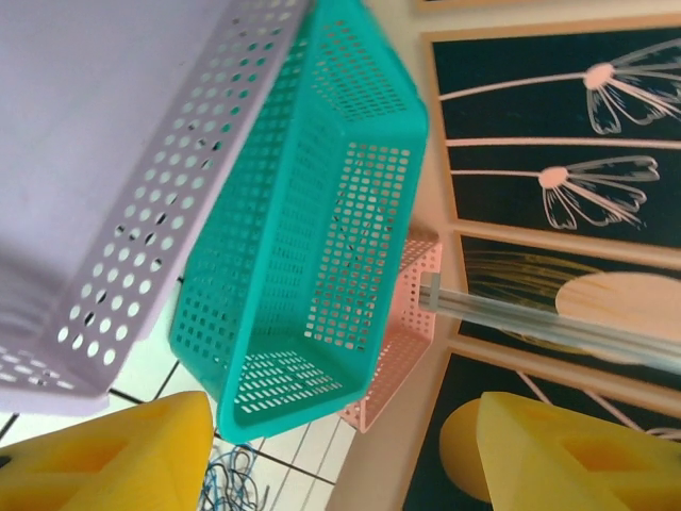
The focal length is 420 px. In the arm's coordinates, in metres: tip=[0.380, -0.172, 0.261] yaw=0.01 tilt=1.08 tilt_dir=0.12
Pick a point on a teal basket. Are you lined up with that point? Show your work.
Teal basket: at (294, 263)
Spot straight below the gripper: left of the image
Offset right in the image: about 0.314 m
Offset up in the image: about -0.118 m
Image right, in the arm's axes = (cos(yaw), sin(yaw)) = (cos(0.01), sin(0.01)) = (1.000, 0.010)
Image up, in the arm's axes = (-sin(yaw), cos(yaw)) = (-0.010, 1.000)
Move = offset right * image right + offset up * image up = 0.314 * (1.000, 0.010) + (-0.118) * (-0.010, 1.000) = (0.315, -0.115) m
Goal = tip + move = (0.380, -0.172) + (0.315, -0.115) = (0.695, -0.287) m
Distance to move = sqrt(0.315^2 + (-0.115)^2) = 0.335 m
Lined up (within 0.02 m)? 0.335 >= 0.02, so no
